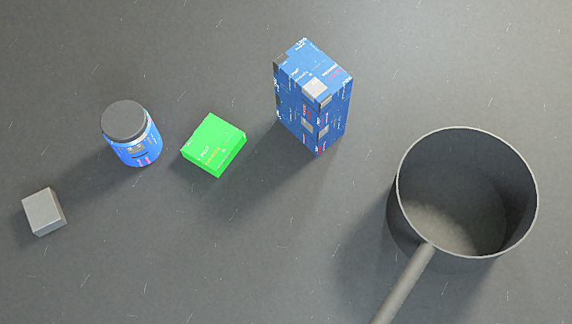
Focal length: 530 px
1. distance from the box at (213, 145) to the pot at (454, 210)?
0.405 m
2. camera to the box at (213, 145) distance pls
0.871 m
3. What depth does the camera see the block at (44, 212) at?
0.833 m
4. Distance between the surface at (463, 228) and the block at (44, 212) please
0.660 m
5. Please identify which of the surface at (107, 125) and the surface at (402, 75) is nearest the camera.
the surface at (107, 125)
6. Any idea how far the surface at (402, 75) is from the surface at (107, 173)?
0.542 m
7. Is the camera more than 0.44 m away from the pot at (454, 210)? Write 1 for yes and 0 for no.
1
